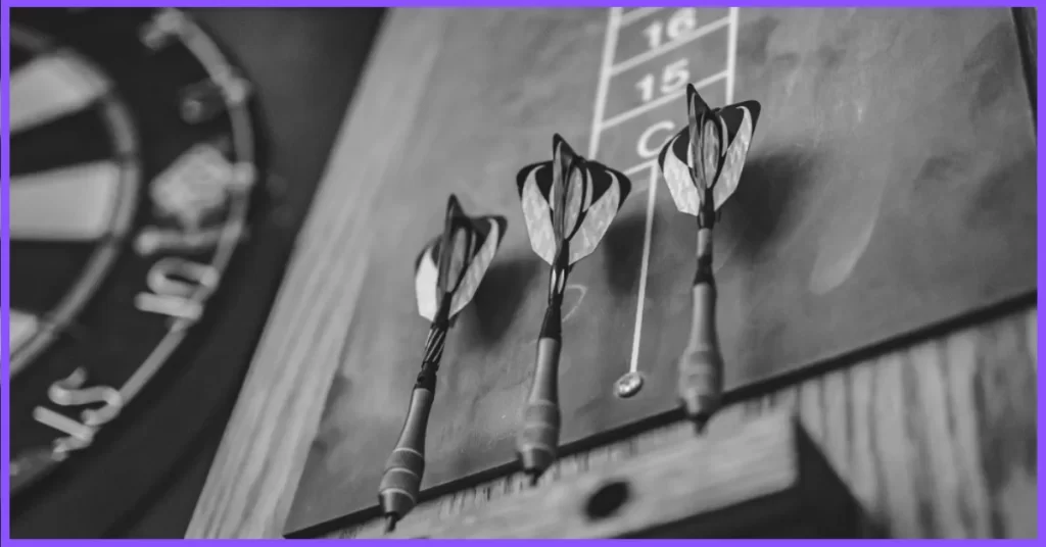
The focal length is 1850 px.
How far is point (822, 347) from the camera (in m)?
0.51
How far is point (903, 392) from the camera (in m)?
0.49
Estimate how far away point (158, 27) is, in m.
0.87
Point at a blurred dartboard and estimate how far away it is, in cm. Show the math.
Pixel: (114, 222)
Edge pixels: (55, 529), (147, 13)
Size in the image = sqrt((147 - 55)^2 + (529 - 13)^2) = 524 px
Actual size: about 22.0 cm
Distance = focal length * actual size / size in the image = 1850 * 22.0 / 524 = 77.7 cm
